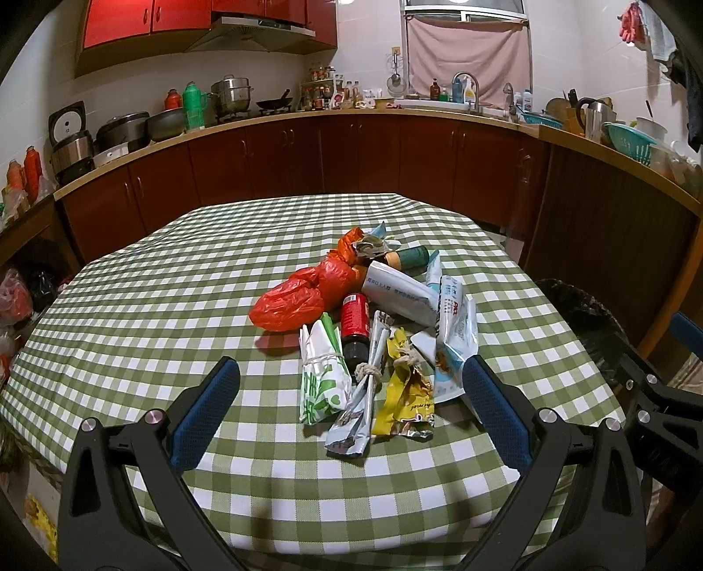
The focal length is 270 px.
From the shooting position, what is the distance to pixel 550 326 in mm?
215

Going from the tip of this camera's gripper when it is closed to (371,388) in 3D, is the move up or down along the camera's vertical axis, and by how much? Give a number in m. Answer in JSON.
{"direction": "down", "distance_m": 0.031}

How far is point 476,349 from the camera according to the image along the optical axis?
17.9cm

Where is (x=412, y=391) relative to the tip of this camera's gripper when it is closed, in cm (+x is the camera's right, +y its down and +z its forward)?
(3.9, 3.5, 3.6)

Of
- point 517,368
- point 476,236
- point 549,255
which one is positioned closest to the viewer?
point 517,368

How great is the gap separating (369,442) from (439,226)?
32.9 cm

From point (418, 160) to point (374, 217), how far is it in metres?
1.468

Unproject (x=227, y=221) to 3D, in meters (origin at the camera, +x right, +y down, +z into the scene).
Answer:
(-0.257, -0.130, 0.504)

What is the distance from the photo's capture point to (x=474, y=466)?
12.8cm

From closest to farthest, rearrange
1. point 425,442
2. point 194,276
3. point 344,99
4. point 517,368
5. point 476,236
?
1. point 425,442
2. point 517,368
3. point 194,276
4. point 476,236
5. point 344,99

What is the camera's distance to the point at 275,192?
5.507ft

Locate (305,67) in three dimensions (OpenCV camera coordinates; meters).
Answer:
(-0.469, -2.109, 1.982)

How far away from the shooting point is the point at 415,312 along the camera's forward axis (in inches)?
8.60

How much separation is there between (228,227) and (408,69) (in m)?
2.259

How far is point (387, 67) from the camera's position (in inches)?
68.71

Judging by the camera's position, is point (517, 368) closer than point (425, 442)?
No

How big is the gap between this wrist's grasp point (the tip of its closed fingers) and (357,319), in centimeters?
8.0

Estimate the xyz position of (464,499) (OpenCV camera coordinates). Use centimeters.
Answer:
(6.5, 12.5, 11.1)

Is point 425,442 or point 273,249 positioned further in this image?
point 273,249

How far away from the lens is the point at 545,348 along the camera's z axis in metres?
0.194

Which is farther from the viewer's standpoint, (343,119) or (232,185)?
(343,119)

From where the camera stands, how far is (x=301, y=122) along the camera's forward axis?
165.4 cm

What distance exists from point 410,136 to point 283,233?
1.559 m

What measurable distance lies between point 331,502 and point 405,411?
7.4 centimetres

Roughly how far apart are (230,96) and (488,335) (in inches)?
75.19

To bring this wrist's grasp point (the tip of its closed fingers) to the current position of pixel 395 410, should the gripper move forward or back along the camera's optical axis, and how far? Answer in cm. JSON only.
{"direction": "forward", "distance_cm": 2.5}

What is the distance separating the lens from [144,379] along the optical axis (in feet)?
0.599
